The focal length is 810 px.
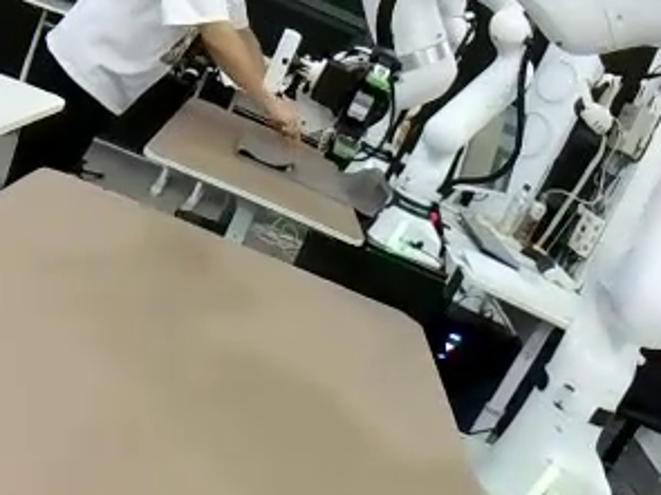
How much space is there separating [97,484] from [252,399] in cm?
23.7

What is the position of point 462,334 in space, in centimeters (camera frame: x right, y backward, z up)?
(50.4, -304.1, -32.6)

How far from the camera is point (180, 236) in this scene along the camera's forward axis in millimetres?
1079

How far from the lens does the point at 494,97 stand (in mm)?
2088

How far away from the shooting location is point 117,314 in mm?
766

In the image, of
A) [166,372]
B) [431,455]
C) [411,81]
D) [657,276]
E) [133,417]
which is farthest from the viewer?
[411,81]

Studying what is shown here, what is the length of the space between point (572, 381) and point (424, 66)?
446mm

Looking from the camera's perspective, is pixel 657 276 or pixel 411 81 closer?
pixel 657 276

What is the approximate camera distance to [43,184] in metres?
1.031

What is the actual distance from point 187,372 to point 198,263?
30.5 cm

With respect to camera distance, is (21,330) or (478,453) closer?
(21,330)

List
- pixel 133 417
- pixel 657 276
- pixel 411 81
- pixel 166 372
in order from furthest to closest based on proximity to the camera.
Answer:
pixel 411 81, pixel 657 276, pixel 166 372, pixel 133 417

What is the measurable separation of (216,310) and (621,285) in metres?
0.486

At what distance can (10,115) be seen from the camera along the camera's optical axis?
1.292m

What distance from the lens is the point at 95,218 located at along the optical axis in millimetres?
990

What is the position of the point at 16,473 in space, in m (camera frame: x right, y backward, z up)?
(-0.200, -0.477, -0.142)

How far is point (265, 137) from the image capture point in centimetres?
278.3

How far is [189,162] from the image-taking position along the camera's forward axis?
202.5cm

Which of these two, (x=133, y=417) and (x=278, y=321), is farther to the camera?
(x=278, y=321)

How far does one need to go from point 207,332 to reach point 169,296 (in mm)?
69

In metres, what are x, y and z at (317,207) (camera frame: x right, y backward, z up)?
(-0.035, -2.169, 0.109)

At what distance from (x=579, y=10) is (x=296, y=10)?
384.1 cm

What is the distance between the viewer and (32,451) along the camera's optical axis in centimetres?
50.6
